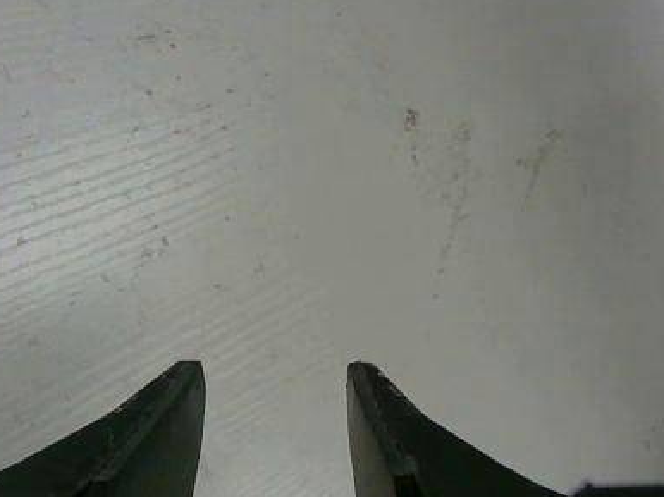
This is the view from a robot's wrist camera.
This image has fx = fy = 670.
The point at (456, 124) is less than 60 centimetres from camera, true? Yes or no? yes
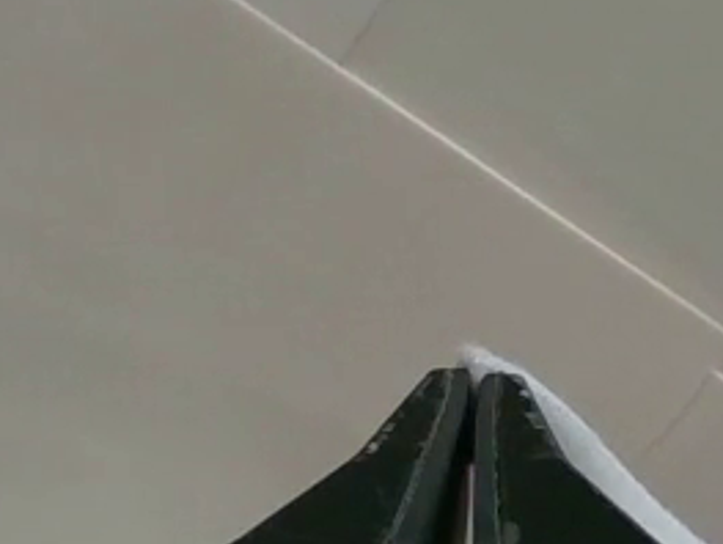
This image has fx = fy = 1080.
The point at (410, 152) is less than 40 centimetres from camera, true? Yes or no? no
